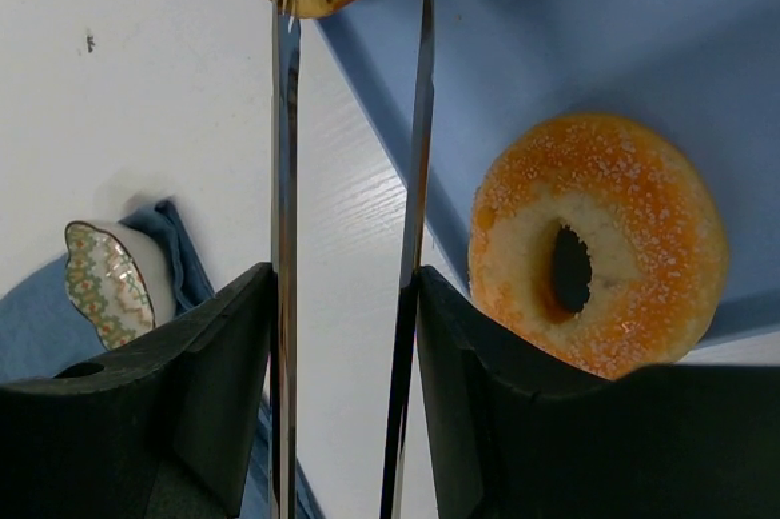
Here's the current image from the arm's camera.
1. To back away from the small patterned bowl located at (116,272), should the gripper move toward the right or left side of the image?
right
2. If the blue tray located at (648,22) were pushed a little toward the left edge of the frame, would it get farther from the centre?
no
